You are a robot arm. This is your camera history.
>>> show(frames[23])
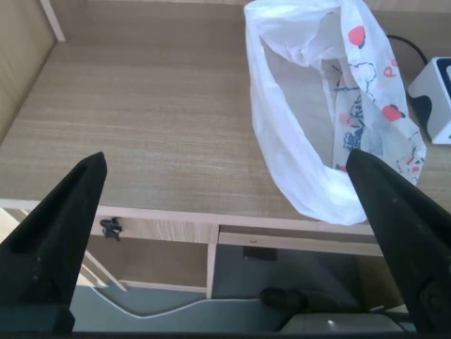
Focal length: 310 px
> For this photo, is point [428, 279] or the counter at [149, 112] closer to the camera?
The closer one is point [428, 279].
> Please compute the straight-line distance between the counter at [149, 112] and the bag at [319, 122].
I get 24.9 cm.
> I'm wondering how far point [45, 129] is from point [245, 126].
About 28.8 cm, straight-line.
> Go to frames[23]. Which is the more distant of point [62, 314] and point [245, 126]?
Probably point [245, 126].
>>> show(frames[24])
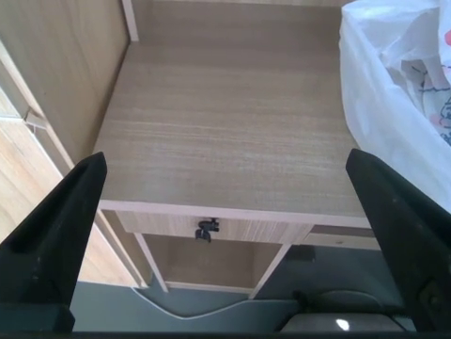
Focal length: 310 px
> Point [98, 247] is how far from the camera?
Around 61.5 cm.
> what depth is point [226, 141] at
43.9 cm or so.
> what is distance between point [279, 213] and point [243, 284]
About 59.6 cm apart.
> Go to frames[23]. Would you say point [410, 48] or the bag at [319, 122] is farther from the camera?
Point [410, 48], I'd say.
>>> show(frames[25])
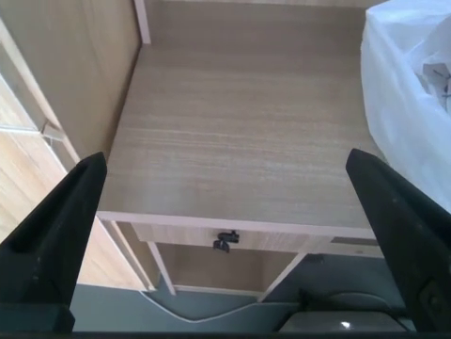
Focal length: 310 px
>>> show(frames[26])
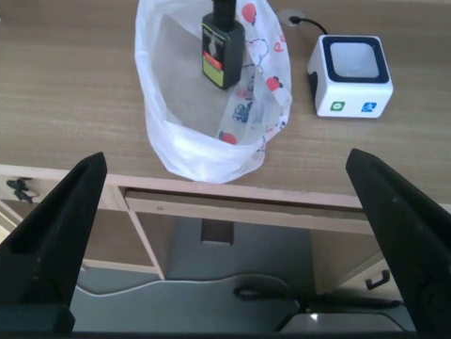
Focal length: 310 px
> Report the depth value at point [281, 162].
42.8 cm from the camera.
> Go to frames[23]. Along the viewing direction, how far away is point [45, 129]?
Maybe 42.8 cm.
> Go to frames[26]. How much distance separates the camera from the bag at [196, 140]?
That's 32.4 cm.
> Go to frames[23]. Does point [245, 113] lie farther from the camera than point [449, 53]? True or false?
false
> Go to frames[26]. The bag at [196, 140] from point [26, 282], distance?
26.3 cm
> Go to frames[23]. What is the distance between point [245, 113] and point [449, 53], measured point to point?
Best guess: 39.8 cm.
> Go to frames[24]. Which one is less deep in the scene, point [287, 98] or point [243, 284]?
Point [287, 98] is closer.
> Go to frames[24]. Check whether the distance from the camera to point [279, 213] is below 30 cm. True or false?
false
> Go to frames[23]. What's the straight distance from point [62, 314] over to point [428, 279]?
That's roughly 9.2 cm.
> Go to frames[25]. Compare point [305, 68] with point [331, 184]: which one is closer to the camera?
Point [331, 184] is closer.
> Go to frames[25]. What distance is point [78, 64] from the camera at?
33.1 cm from the camera.
